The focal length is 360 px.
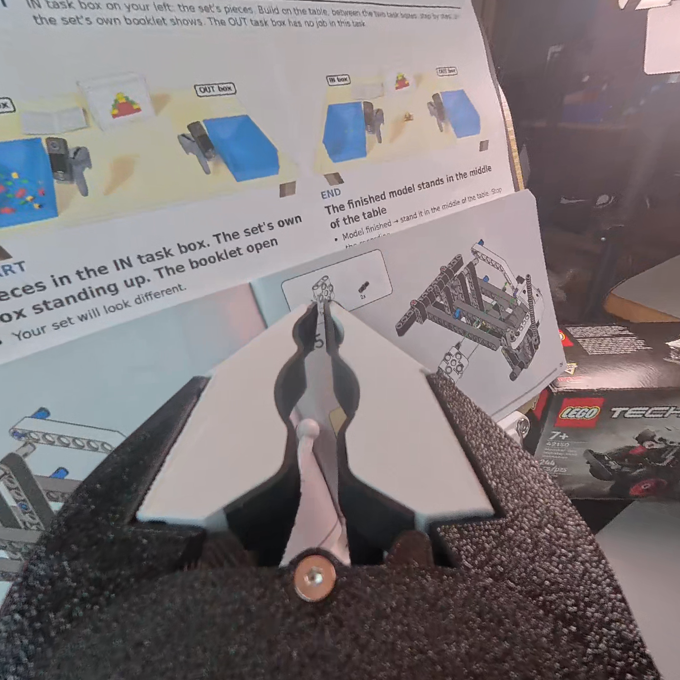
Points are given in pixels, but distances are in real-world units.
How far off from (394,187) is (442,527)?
6.50 inches

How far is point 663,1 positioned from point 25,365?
21.69 inches

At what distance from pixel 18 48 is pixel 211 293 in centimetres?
9.5

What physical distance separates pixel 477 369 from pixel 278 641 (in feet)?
0.631

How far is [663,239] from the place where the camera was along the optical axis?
2721 millimetres

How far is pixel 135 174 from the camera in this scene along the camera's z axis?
131 mm

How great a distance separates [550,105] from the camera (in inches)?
113.16

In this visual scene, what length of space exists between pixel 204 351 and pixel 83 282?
0.152 feet

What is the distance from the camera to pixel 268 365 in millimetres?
100

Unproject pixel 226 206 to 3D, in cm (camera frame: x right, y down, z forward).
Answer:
(-4.6, -5.4, 14.6)

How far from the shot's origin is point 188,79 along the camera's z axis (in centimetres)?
13.9

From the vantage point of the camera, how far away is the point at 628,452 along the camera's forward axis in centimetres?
30.9

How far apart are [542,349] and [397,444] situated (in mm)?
206

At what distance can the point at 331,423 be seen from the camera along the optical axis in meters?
0.169

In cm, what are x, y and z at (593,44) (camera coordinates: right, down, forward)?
(194.4, -228.1, 289.7)

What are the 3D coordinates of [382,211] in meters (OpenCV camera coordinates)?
(0.021, -0.064, 0.183)

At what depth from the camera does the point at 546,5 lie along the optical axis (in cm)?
330.3

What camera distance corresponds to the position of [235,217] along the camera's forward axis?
148 millimetres
